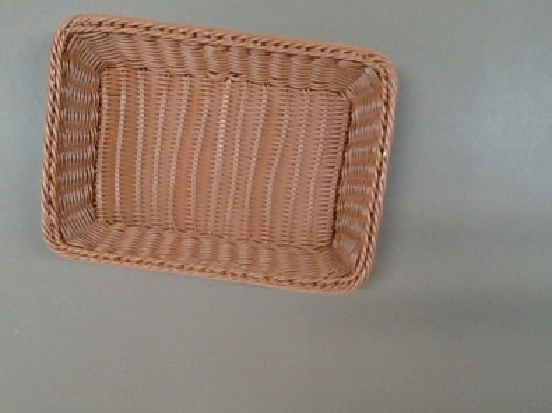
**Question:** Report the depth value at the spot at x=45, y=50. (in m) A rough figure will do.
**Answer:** 0.60

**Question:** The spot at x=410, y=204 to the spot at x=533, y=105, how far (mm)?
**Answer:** 170

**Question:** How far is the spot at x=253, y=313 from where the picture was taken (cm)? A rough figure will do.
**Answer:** 62

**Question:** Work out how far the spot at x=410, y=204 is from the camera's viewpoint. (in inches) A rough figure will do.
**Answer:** 24

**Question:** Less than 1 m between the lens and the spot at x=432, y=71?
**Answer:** Yes.

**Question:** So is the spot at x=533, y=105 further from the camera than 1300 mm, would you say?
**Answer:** No.

